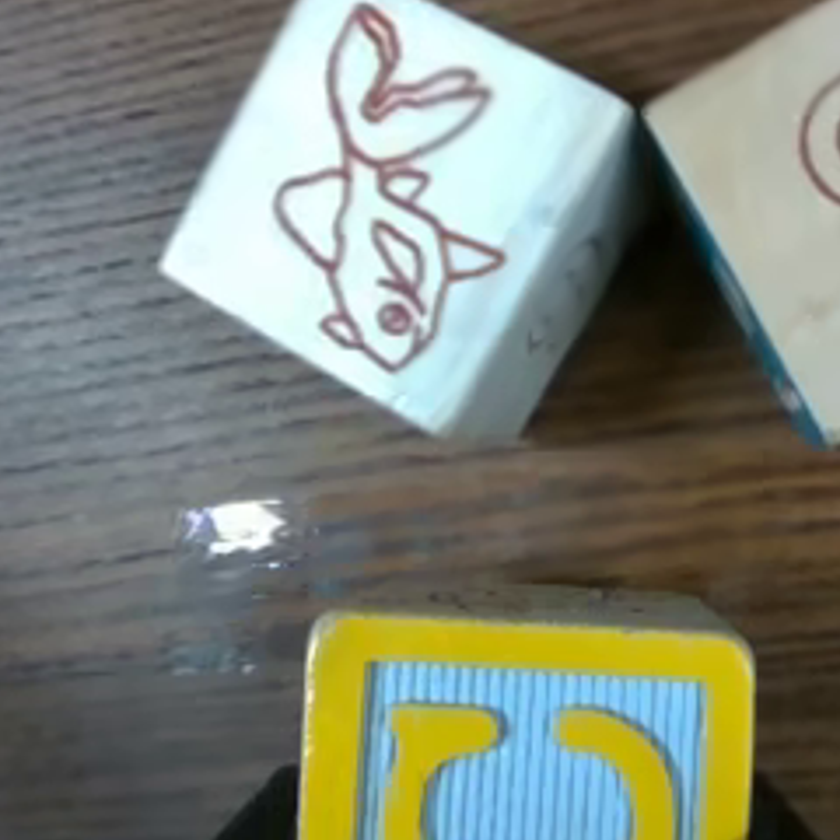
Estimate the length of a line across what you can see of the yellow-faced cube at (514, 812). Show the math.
Physical size ~ 2.8 cm
Edge pixels: (302, 812), (747, 812)
Size in pixels = 747 - 302 = 445 px
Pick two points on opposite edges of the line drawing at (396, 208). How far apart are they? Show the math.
Physical size ~ 2.4 cm
Edge pixels: (342, 345), (452, 68)
Size in pixels = sqrt((452 - 342)**2 + (345 - 68)**2) = 298 px
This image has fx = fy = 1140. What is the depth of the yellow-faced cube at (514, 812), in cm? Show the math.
Depth = focal length * physical size / size in pixels = 1140 * 2.8 / 445 = 7.2 cm
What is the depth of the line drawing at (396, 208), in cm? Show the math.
Depth = focal length * physical size / size in pixels = 1140 * 2.4 / 298 = 9.2 cm
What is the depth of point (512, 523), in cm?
11.8
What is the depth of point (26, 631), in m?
0.129
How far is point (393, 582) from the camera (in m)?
0.121
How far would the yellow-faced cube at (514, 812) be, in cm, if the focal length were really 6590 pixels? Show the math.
Depth = focal length * physical size / size in pixels = 6590 * 2.8 / 445 = 41.5 cm
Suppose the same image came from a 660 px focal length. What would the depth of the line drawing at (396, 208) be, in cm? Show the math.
Depth = focal length * physical size / size in pixels = 660 * 2.4 / 298 = 5.3 cm
